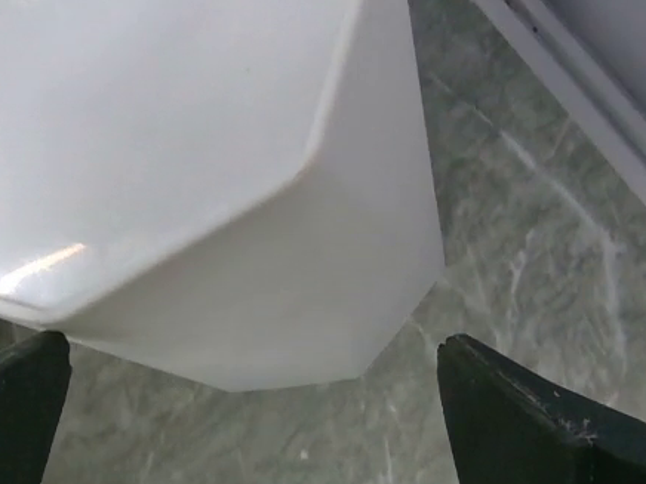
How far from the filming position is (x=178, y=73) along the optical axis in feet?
0.44

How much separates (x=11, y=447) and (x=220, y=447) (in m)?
0.31

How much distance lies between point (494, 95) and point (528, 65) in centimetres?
2.9

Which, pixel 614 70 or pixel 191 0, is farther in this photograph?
pixel 614 70

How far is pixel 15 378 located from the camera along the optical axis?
11.6cm

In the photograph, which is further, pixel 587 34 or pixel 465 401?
pixel 587 34

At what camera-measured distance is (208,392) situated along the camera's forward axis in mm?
411

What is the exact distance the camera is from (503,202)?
413 millimetres

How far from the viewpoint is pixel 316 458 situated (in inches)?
15.62

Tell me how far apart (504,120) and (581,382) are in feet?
0.55

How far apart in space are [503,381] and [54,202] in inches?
3.73

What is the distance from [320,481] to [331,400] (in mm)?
50

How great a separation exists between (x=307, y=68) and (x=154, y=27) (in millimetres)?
36

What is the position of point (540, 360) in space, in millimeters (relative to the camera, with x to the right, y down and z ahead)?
(130, 72, 394)

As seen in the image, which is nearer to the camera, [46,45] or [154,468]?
[46,45]

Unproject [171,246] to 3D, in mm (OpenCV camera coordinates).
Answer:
(-30, 1, 126)

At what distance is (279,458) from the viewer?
399 mm

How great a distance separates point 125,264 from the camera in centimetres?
12.6

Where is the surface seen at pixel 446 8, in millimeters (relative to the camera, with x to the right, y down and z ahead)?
(82, -156, 441)

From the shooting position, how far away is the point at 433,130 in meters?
0.43

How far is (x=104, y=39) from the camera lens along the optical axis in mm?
139
